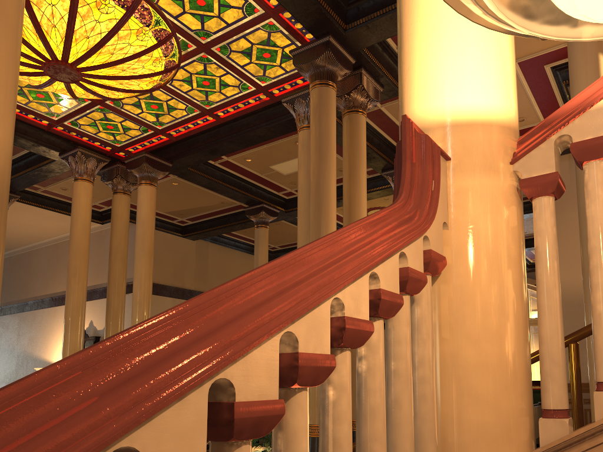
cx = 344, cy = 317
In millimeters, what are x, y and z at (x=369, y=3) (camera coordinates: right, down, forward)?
(289, -3895, 6361)

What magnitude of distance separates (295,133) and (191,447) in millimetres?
10026

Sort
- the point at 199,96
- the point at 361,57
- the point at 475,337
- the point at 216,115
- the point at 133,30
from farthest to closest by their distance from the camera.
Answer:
the point at 216,115 > the point at 199,96 > the point at 361,57 > the point at 133,30 > the point at 475,337

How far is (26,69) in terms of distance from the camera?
685 centimetres

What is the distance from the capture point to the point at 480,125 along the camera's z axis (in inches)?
53.8

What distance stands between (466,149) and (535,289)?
845 inches

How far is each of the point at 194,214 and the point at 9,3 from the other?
11.2m

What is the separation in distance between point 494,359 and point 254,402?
804 millimetres

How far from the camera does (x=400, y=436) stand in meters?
1.09

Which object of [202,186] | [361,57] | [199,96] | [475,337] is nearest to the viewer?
[475,337]

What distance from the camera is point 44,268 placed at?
17.0m

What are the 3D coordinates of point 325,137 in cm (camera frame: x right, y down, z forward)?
(-25, -235, 670)

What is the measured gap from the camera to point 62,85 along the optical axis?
7.19 metres

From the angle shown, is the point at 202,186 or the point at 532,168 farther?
the point at 202,186

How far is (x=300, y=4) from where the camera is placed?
240 inches

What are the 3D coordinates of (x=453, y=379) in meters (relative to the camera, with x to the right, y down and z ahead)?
(0.28, 0.16, 1.29)

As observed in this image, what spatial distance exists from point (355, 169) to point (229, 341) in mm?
7071

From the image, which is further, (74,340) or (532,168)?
(74,340)

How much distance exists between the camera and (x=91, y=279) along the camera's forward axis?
15.4 metres

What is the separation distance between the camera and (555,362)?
130 centimetres

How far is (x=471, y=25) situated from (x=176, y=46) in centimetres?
696

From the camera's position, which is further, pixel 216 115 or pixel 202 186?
pixel 202 186

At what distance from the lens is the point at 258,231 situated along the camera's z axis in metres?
12.9
